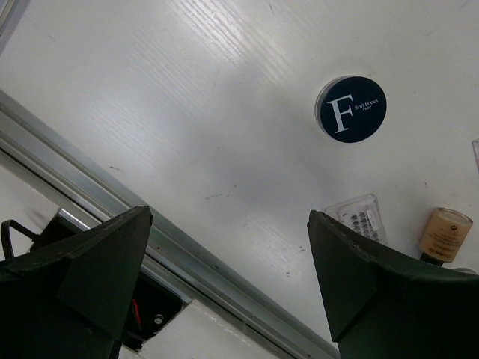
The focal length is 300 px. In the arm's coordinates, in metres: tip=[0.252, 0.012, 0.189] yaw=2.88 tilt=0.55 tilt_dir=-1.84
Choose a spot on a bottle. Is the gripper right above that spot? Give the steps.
Bottle: pixel (447, 227)
Where the gripper would land: (234, 142)
Gap right in the picture ≈ 0.233 m
Gap up in the picture ≈ -0.086 m
Picture right, in the arm's axes = (cos(yaw), sin(yaw)) = (cos(2.88), sin(2.88)) = (-0.966, 0.259)
Picture up, in the arm's axes = (-sin(yaw), cos(yaw)) = (-0.259, -0.966)
Move = gap right × picture right + gap up × picture up = 0.233 × (-0.966, 0.259) + (-0.086) × (-0.259, -0.966) = (-0.203, 0.143) m
Target = tip + move = (0.252, 0.012) + (-0.203, 0.143) = (0.049, 0.155) m
Length of the move = √((-0.203)² + 0.143²) = 0.248 m
Lined up (within 0.02 m)? 0.248 ≥ 0.02, so no
